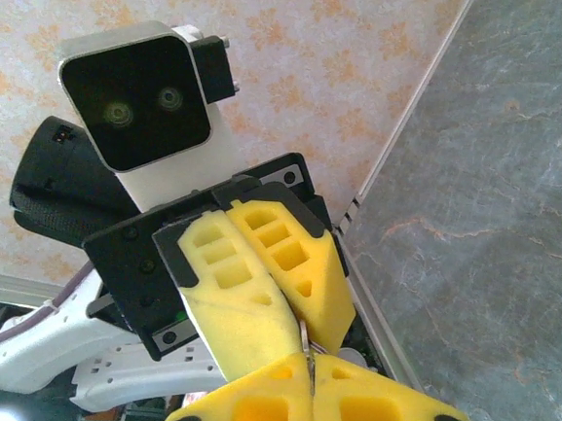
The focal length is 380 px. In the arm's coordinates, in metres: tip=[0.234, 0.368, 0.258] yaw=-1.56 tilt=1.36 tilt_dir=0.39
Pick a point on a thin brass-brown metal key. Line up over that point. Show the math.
Thin brass-brown metal key: pixel (306, 340)
Going straight down, the gripper lands: right of the image
Gap right in the image ≈ -0.001 m
Gap up in the image ≈ 0.008 m
Image right, in the arm's axes = (cos(yaw), sin(yaw)) = (cos(-1.56), sin(-1.56)) = (0.011, -1.000)
Image up, in the arm's axes = (-sin(yaw), cos(yaw)) = (1.000, 0.011)
Move = gap right × image right + gap up × image up = -0.001 × (0.011, -1.000) + 0.008 × (1.000, 0.011) = (0.008, 0.001) m
Goal = tip + move = (0.234, 0.368) + (0.008, 0.001) = (0.242, 0.369) m
Distance to move = √(0.008² + 0.001²) = 0.008 m
Lined up before the move (within 0.02 m)? 0.008 < 0.02, so yes
